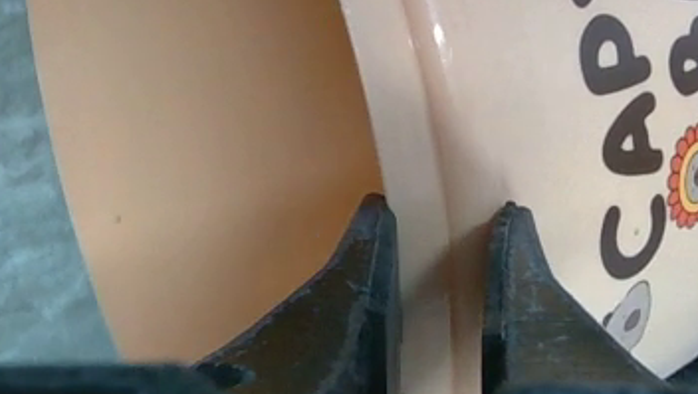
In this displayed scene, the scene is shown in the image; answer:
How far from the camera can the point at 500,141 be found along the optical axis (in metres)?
0.14

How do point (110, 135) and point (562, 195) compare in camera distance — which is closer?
point (562, 195)

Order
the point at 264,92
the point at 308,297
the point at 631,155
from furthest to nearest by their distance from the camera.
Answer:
the point at 264,92
the point at 631,155
the point at 308,297

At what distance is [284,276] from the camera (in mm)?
284

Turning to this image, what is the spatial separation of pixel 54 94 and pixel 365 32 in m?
0.19

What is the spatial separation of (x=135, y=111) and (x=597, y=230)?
0.590 ft

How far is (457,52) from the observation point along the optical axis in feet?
0.42

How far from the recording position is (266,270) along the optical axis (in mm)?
286

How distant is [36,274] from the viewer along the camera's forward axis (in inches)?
13.58

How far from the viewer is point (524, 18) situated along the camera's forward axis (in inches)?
5.60

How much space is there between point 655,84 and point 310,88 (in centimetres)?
14.2

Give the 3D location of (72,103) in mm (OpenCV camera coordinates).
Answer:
(-88, -31, 293)

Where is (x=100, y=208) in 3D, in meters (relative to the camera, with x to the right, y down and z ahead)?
(-0.079, 0.003, 0.297)

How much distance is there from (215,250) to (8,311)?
3.96 inches

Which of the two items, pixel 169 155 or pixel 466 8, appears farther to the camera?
pixel 169 155

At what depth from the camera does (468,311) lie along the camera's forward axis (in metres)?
0.09

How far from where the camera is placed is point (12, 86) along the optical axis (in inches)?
12.70

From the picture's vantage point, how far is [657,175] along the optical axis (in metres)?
0.17

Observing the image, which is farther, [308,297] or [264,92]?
[264,92]

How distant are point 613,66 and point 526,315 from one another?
80 mm

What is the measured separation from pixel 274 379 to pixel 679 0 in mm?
129

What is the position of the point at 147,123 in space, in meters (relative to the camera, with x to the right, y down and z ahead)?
(-0.064, -0.025, 0.293)

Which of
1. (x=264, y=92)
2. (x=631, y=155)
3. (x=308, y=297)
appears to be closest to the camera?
(x=308, y=297)
